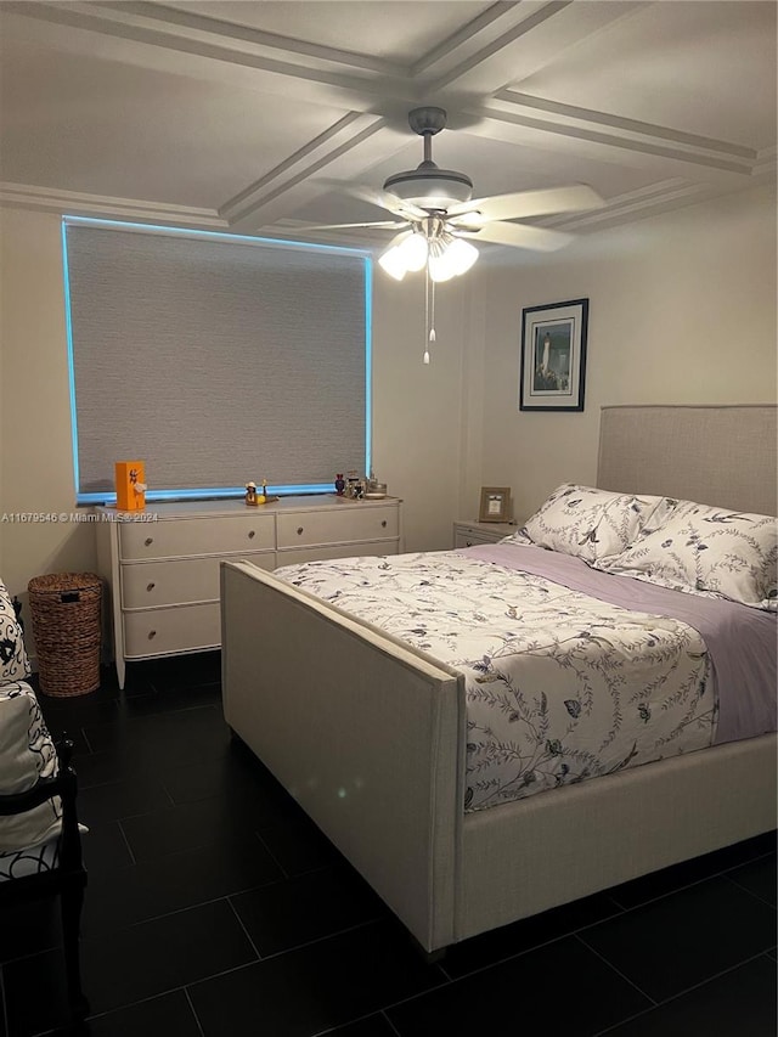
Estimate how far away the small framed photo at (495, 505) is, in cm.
496.9
